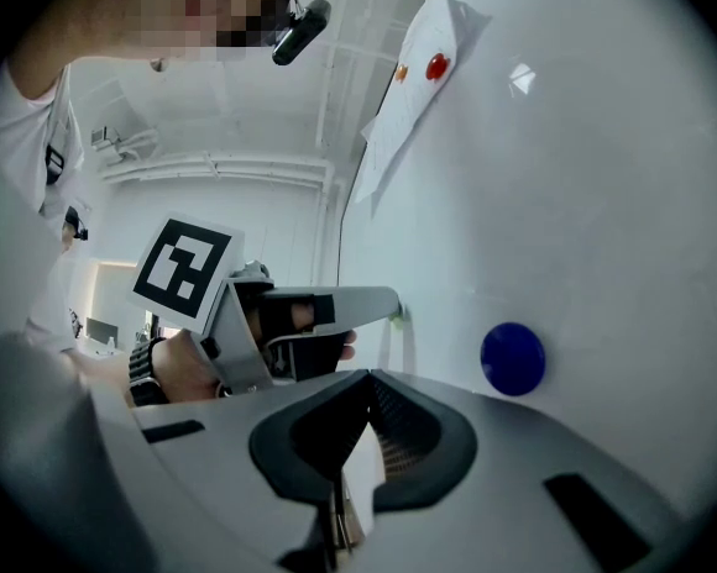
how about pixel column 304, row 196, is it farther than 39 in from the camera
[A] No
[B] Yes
[B]
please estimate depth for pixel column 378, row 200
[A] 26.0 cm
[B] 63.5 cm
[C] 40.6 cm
[A]
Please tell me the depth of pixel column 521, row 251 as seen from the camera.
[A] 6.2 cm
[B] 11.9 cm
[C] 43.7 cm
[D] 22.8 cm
[A]
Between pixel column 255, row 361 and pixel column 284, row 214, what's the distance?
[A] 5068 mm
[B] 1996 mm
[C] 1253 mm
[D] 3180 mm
[B]
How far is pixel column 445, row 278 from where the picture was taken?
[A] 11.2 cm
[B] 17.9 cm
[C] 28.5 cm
[A]
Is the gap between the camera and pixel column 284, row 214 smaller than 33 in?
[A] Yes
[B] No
[B]
